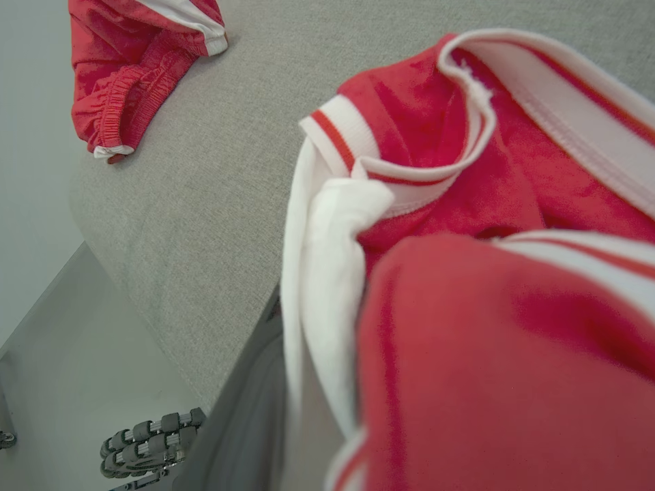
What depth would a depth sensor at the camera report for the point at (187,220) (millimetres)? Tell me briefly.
From the viewpoint of this photo, the point at (187,220) is 263 mm away.
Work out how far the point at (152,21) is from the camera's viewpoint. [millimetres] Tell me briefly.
The distance from the camera to the point at (152,21) is 285 mm.
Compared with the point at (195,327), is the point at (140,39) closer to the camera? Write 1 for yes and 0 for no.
0
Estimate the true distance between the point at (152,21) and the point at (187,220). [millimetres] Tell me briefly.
The point at (152,21) and the point at (187,220) are 188 mm apart.
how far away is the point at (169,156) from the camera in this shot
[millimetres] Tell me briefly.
Relative to the camera, the point at (169,156) sits at a depth of 309 mm.
